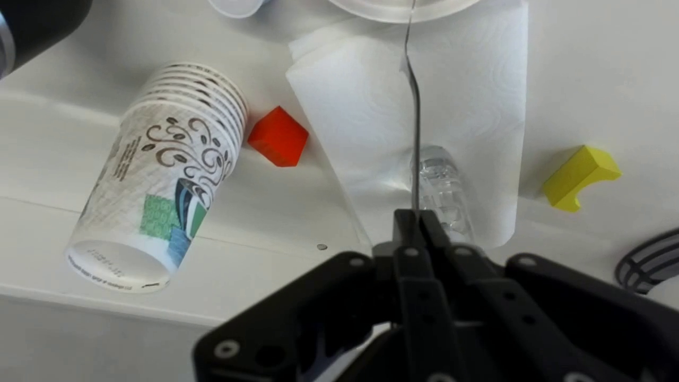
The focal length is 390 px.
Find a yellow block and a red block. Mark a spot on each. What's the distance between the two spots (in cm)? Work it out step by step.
Yellow block: pixel (581, 177), depth ≈ 36.7 cm
Red block: pixel (279, 137), depth ≈ 34.3 cm
Gap across the image ≈ 28.2 cm
Depth gap = 36.7 − 34.3 = 2.4 cm
Distance = √(gap across the image² + depth gap²) = √(28.2² + 2.4²) = 28.3 cm
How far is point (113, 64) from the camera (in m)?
0.325
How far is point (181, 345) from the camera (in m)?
0.475
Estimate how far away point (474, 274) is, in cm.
11.4
